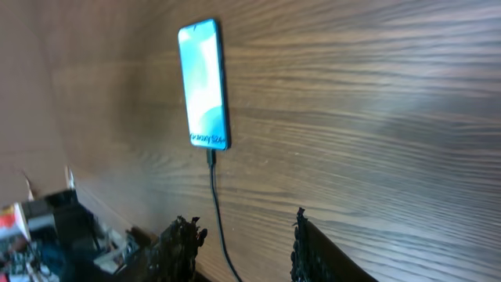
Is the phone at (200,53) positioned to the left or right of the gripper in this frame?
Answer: Left.
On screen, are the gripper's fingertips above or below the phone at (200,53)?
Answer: Below.
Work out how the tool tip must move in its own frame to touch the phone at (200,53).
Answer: Left: 61 mm / up: 38 mm / forward: 258 mm.
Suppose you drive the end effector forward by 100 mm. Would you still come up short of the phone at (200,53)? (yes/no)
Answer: Yes.
